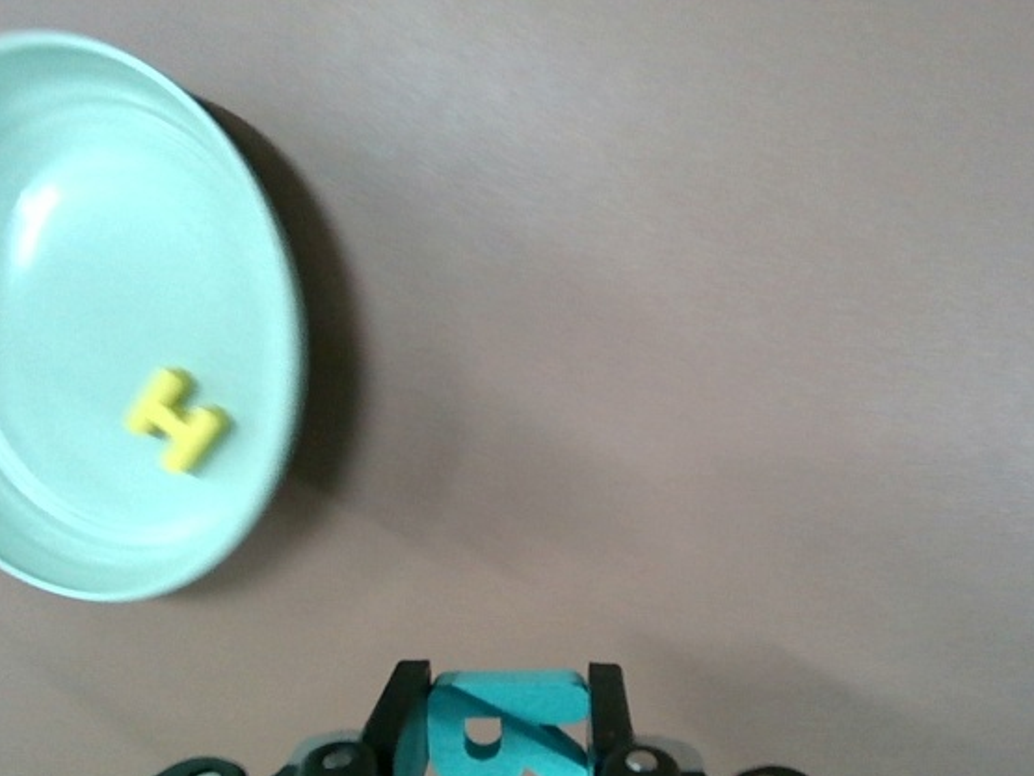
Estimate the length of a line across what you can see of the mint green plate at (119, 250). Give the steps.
Physical size ≈ 18.6 cm
Edge pixels: (127, 56), (127, 600)
Size in pixels = 600 − 56 = 544 px
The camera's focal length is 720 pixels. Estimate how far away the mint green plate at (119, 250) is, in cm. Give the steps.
Depth = focal length × physical size / size in pixels = 720 × 18.6 / 544 = 24.6 cm
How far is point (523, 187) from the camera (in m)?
0.23
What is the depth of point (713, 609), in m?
0.24
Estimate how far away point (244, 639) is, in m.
0.29
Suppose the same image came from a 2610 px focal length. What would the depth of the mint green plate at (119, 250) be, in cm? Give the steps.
Depth = focal length × physical size / size in pixels = 2610 × 18.6 / 544 = 89.2 cm
